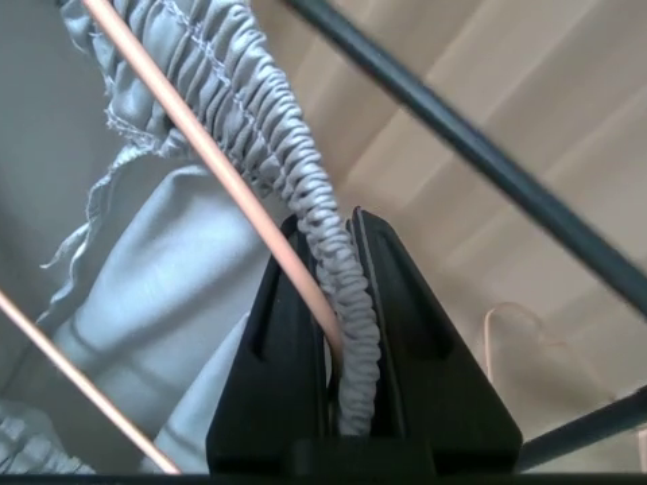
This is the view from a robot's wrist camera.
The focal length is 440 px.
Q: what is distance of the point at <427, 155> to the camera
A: about 0.535 m
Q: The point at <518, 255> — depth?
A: about 0.549 m
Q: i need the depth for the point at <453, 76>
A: about 0.484 m
